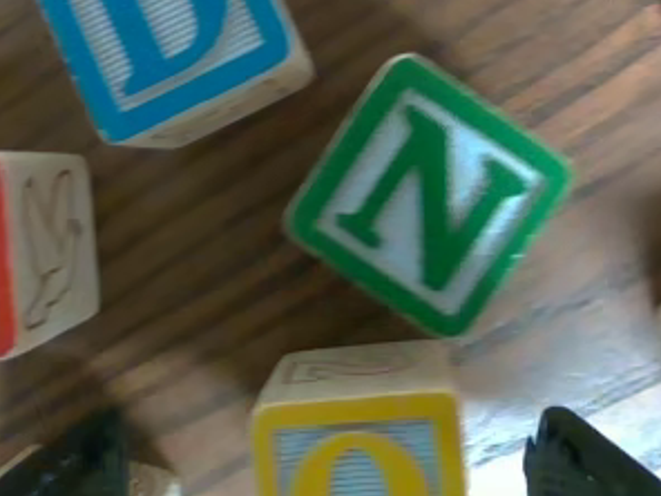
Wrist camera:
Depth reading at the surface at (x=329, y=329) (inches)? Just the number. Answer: 5.2
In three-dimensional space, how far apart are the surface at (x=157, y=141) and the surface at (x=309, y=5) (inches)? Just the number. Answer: 1.5
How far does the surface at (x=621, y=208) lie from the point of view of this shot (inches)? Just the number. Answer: 5.0
